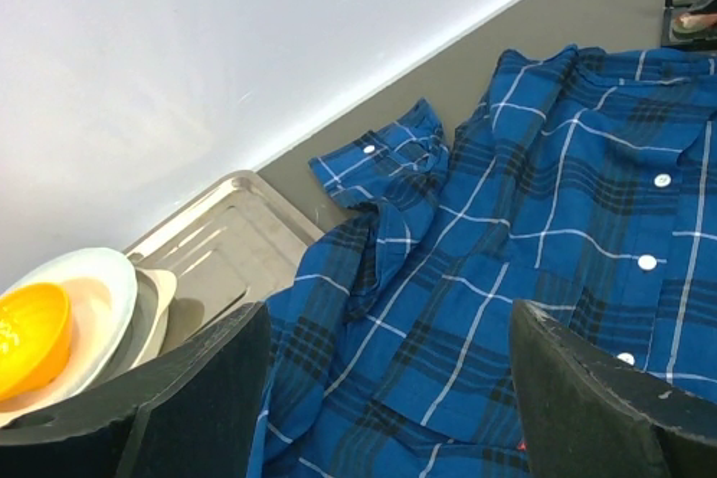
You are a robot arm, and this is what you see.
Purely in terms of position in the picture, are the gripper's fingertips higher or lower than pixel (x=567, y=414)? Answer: Higher.
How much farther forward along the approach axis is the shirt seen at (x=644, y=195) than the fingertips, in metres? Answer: Around 0.25 metres.
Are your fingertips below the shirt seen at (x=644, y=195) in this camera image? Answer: Yes.
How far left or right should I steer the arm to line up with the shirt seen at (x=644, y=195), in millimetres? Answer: Right by 214 millimetres.
